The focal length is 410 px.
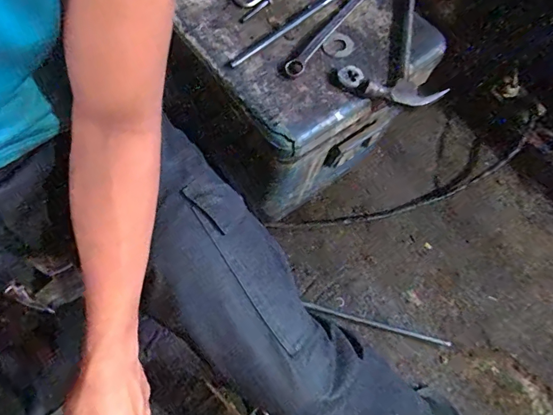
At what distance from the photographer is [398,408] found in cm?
64.6

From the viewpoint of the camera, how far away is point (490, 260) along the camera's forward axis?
941 millimetres

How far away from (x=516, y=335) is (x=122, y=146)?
857 millimetres

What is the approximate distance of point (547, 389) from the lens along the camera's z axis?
0.872 metres

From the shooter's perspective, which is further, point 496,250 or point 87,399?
point 496,250

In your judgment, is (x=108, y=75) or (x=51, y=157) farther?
(x=51, y=157)

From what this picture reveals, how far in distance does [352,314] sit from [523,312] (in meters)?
0.330

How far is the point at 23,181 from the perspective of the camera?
36.9 centimetres

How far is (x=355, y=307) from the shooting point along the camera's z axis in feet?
2.829

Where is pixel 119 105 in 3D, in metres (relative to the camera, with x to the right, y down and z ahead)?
(-0.123, -0.080, 0.303)

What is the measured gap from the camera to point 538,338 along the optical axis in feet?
2.902

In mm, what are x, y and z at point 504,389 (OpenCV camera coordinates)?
(421, 333, 869)

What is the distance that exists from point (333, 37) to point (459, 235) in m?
0.553

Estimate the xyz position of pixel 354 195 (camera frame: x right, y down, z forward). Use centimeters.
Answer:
(16.3, -3.2, 93.3)

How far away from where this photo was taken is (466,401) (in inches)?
34.28

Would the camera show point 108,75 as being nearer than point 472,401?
Yes

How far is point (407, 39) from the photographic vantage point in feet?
2.017

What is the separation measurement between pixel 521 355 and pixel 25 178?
91.5 centimetres

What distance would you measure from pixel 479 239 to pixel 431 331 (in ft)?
0.780

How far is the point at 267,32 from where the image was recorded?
606mm

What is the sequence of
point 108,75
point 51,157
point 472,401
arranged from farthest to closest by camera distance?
point 472,401, point 51,157, point 108,75

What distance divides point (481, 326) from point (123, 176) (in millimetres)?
801

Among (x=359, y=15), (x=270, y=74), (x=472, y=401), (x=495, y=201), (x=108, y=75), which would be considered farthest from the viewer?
(x=495, y=201)
